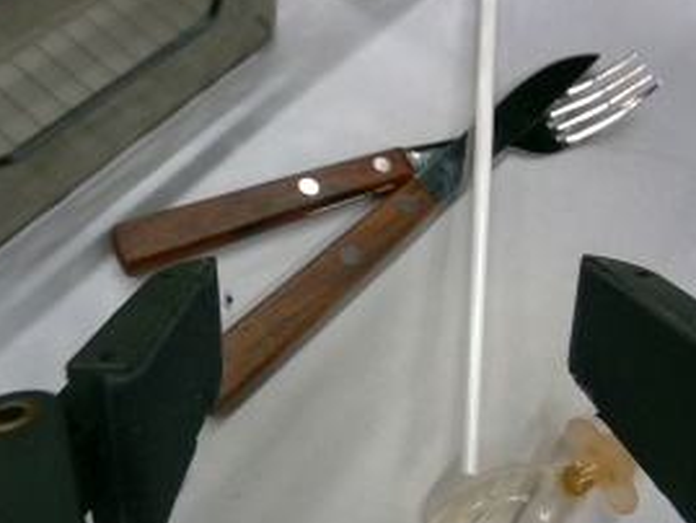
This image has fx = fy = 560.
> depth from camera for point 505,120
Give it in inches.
8.2 inches.
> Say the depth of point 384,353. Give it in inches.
6.8 inches.
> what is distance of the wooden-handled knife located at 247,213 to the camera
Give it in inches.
6.8 inches.
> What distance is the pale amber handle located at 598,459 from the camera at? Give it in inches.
6.2 inches.
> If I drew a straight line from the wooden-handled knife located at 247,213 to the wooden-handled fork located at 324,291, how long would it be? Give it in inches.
1.4 inches.
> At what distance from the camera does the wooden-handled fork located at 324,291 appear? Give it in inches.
6.6 inches.
